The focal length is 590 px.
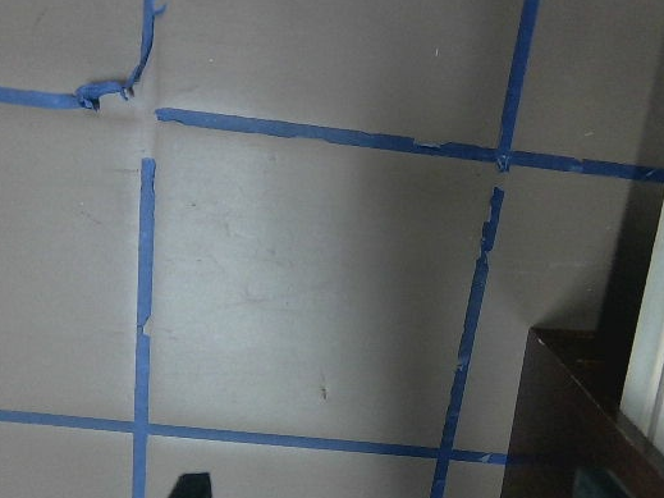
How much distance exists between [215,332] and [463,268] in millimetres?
187

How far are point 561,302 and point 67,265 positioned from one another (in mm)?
358

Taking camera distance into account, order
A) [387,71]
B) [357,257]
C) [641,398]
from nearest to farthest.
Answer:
[641,398] < [387,71] < [357,257]

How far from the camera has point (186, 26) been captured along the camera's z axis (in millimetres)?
383

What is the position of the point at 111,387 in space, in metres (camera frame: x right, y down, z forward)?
(-0.166, 0.104, 0.446)

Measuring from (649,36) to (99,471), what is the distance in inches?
20.03

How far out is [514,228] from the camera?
1.374 ft

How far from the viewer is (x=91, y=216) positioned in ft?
1.36

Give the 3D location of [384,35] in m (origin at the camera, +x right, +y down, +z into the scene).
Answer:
(0.034, -0.138, 0.386)

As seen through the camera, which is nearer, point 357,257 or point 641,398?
point 641,398

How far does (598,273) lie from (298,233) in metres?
0.22

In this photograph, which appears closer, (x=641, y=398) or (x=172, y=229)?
(x=641, y=398)

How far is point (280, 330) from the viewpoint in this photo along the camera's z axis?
43.6 cm

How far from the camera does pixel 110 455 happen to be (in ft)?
1.51

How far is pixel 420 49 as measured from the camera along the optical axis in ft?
1.27

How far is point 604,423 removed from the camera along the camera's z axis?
1.048ft

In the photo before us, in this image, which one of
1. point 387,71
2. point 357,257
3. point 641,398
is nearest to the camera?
point 641,398

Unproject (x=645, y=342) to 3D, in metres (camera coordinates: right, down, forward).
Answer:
(0.168, 0.050, 0.313)

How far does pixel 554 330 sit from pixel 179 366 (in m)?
0.28

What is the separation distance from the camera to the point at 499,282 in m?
0.43

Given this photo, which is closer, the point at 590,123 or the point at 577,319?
the point at 590,123

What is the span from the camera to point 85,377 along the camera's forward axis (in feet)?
1.46

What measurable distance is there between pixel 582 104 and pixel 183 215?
282mm
